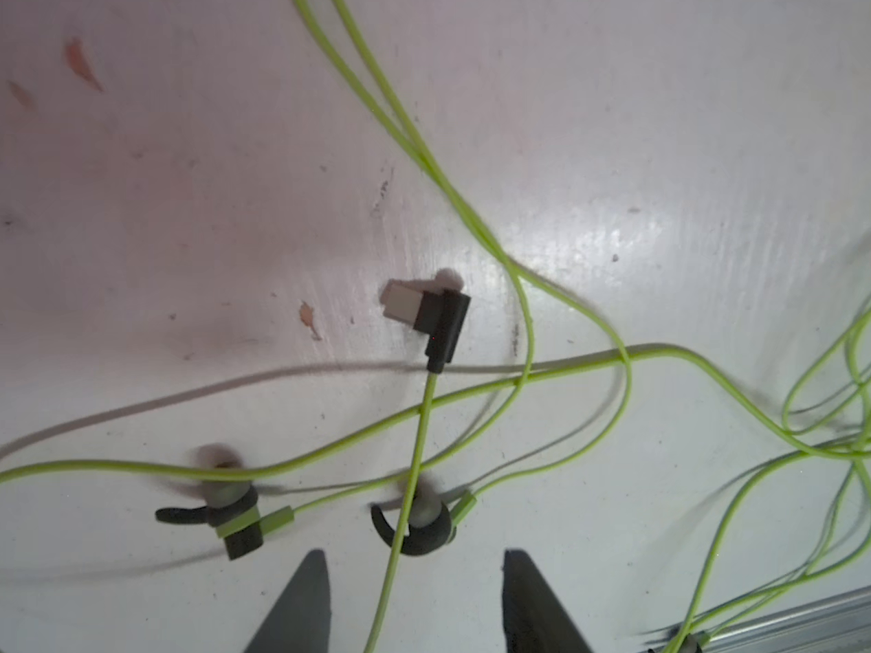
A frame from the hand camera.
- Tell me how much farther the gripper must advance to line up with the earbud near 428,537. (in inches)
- 1.6 in forward.
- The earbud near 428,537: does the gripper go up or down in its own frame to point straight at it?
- Down.
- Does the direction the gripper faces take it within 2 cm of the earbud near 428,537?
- no
